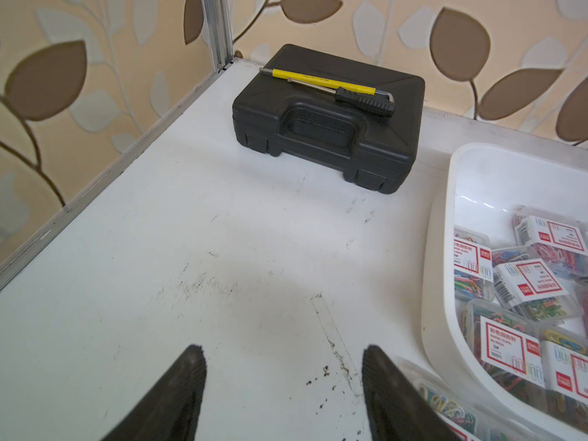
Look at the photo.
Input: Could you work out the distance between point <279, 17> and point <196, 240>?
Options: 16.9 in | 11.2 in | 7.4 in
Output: 16.9 in
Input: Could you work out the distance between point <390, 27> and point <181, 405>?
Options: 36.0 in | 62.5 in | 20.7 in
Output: 20.7 in
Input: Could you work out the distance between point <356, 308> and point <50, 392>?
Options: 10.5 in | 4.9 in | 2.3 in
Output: 10.5 in
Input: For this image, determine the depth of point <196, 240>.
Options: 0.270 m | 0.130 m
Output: 0.270 m
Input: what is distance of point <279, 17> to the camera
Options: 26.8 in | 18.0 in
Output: 18.0 in
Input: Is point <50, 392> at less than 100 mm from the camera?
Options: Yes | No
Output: No
